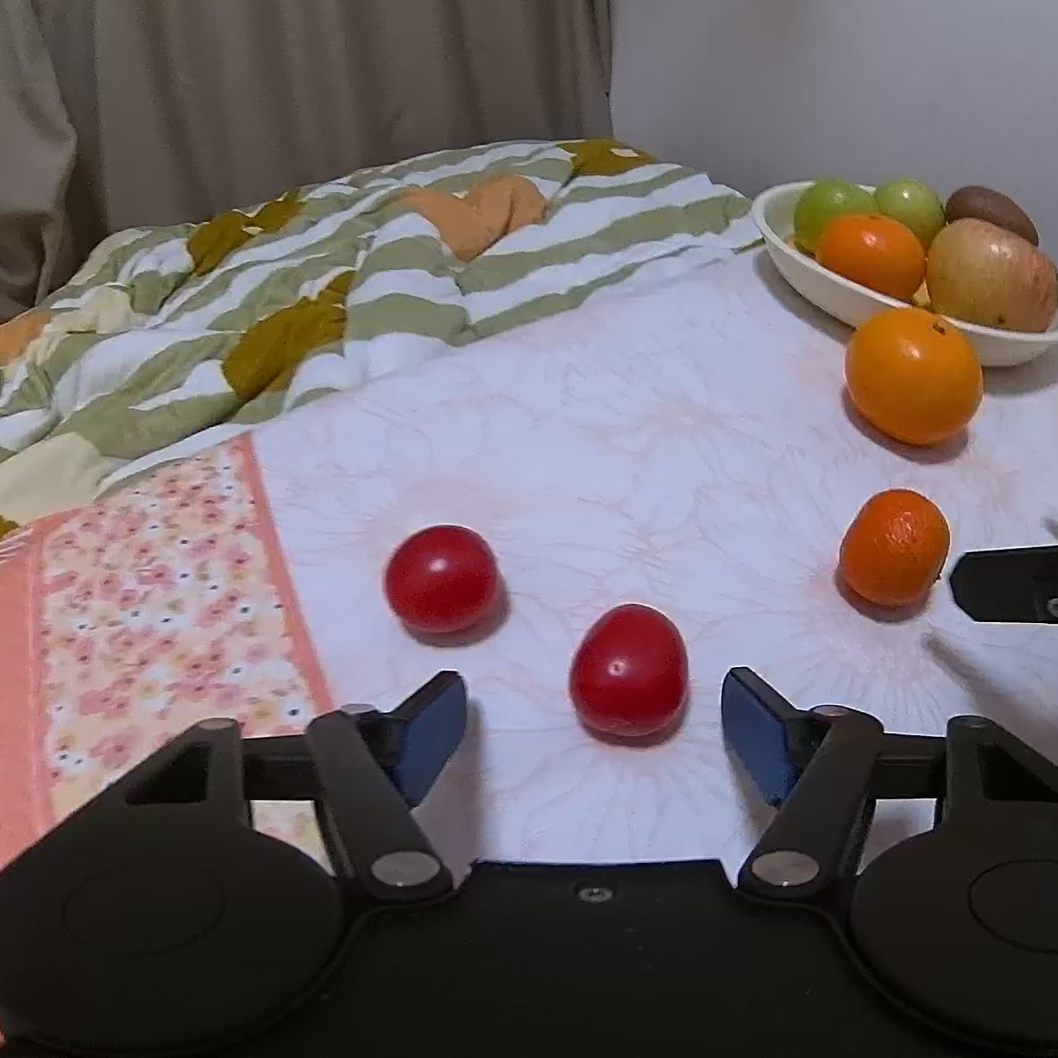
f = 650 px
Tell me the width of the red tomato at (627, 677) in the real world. It's about 29 millimetres across.
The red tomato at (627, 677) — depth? It's about 153 millimetres away.
